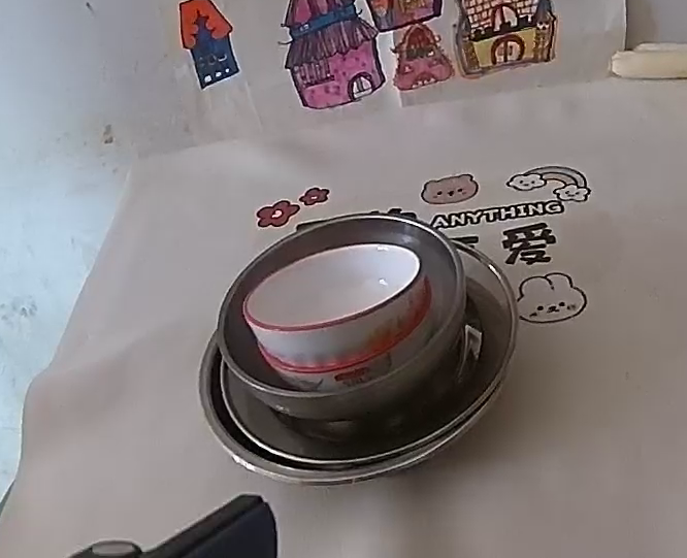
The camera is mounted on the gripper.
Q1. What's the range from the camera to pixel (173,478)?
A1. 39.8 centimetres.

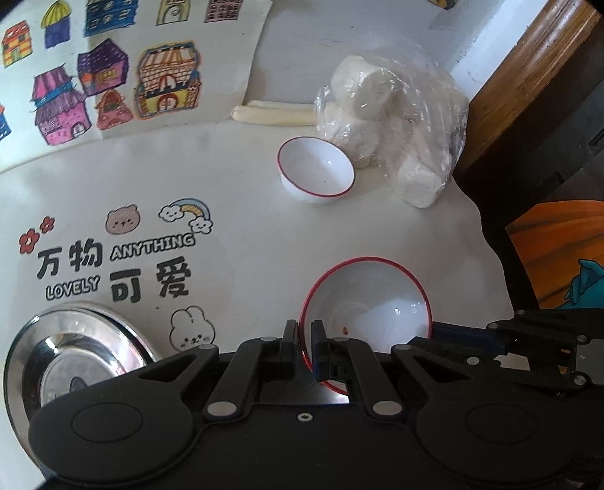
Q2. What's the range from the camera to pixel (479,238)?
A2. 38.0 centimetres.

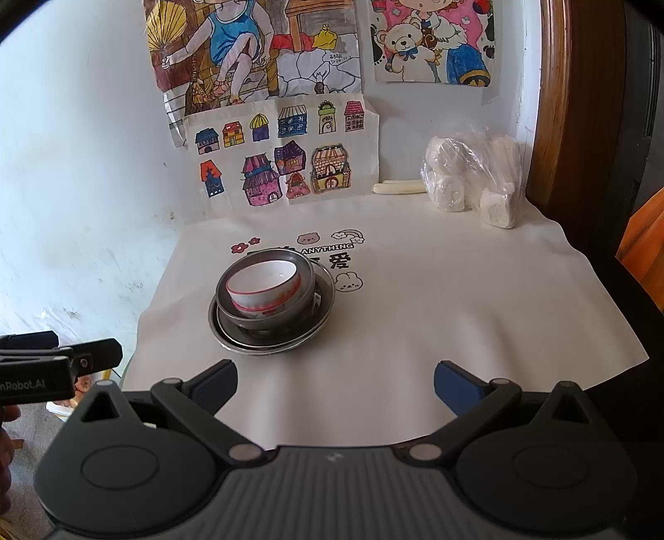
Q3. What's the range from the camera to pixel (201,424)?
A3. 6.3 centimetres.

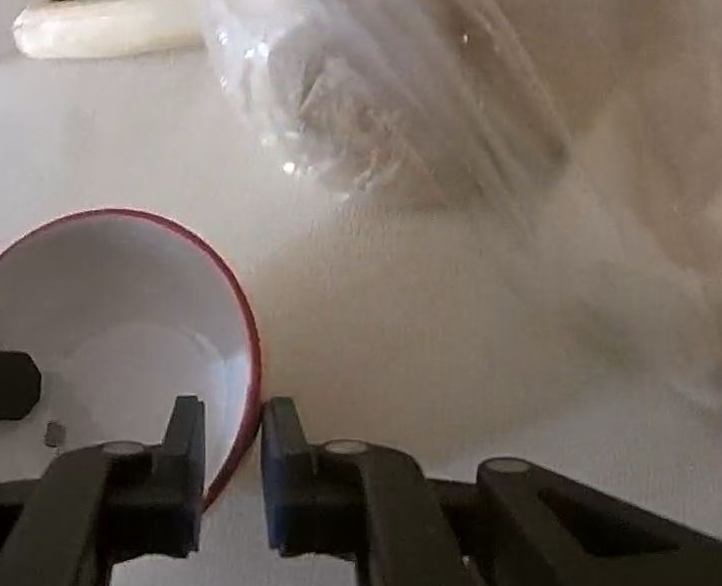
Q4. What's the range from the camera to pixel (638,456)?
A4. 18.5 centimetres.

